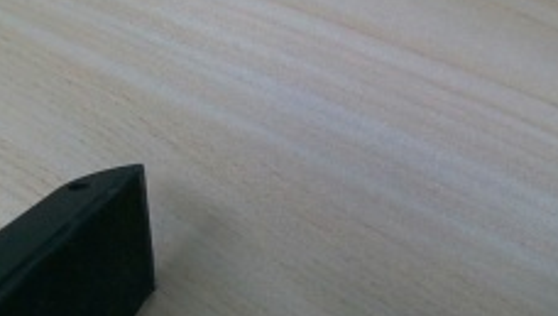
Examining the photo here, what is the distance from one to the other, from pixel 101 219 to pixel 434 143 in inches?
3.34

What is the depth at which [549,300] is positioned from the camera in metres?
0.113

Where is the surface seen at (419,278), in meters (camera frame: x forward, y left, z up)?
(0.120, -0.032, -0.028)

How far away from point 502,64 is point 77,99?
118 millimetres

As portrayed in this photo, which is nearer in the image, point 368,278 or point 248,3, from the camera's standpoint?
point 368,278

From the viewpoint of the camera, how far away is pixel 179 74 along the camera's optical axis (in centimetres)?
15.3

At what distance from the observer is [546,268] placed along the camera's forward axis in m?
0.116

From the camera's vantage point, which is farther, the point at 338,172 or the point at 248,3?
the point at 248,3

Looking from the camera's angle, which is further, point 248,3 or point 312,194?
point 248,3

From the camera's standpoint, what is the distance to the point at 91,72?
0.158 meters

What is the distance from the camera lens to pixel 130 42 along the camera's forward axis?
6.32 inches

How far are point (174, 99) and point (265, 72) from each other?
0.084 feet

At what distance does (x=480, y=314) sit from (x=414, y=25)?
0.081 metres

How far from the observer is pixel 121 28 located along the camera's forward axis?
16.4 cm

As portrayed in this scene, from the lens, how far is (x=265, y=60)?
151 millimetres

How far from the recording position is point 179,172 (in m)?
0.140

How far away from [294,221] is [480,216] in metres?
0.045

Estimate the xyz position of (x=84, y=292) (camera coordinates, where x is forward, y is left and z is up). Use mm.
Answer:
(74, 25, -18)

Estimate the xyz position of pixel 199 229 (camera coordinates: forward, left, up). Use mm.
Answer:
(133, 19, -17)

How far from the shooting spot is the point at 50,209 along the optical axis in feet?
0.249
